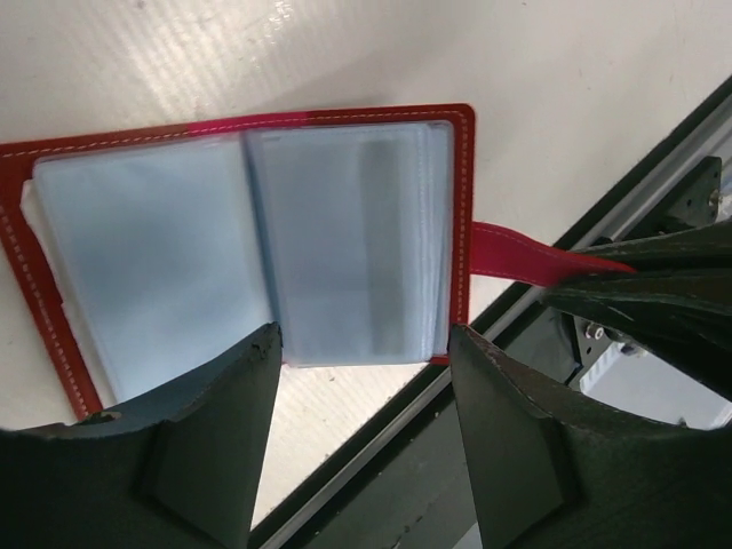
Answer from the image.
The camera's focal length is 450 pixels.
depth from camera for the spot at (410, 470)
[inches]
10.9
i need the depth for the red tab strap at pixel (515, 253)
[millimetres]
159
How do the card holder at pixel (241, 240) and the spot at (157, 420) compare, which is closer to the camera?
spot at (157, 420)
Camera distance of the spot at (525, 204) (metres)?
0.256
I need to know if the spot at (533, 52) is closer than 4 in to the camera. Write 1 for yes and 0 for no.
0
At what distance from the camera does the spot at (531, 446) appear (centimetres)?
7.5
